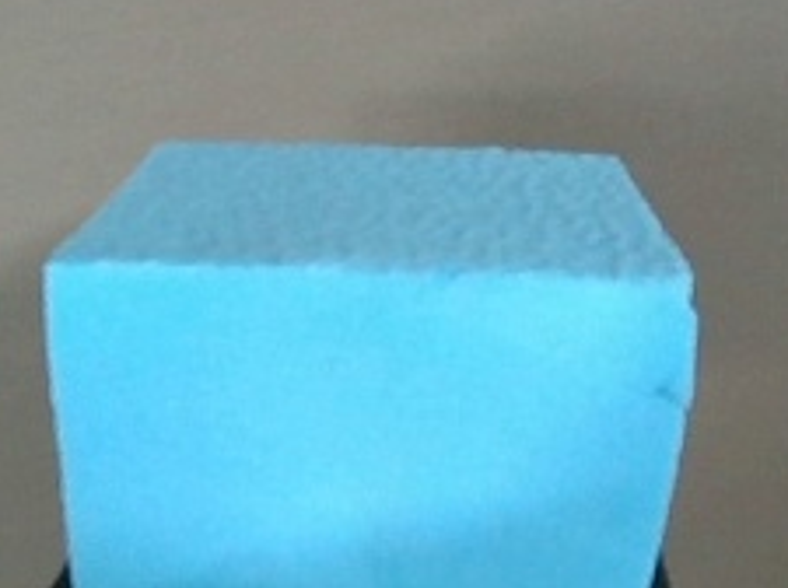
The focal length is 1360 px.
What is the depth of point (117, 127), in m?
0.24
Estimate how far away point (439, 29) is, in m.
0.25
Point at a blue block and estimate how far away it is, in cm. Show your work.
Position in the image: (369, 383)
Opposite edges: (68, 509), (667, 509)
Apparent size = 667 − 68 = 599 px
Real size ≈ 5.1 cm
Distance from the camera = focal length × real size / apparent size = 1360 × 5.1 / 599 = 11.6 cm
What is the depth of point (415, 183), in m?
0.14
